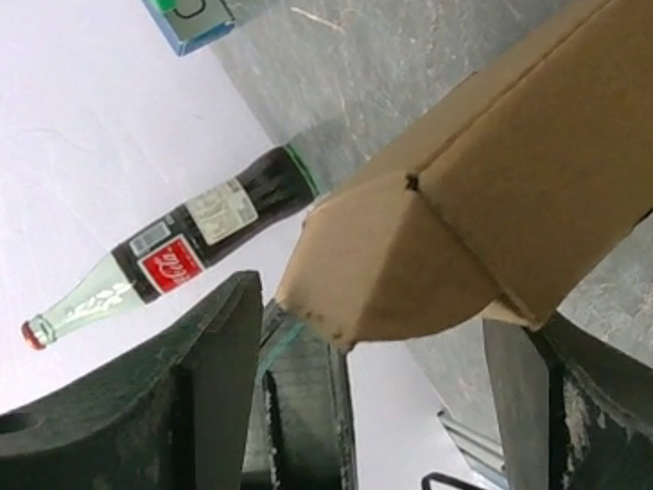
measured distance the paper box at (582, 133) to the bottle at (167, 259): 556 mm
measured depth of the bottle at (167, 259): 629 mm
the paper box at (582, 133) range from camera: 103 mm
front-most of point (117, 295), point (139, 406): point (139, 406)
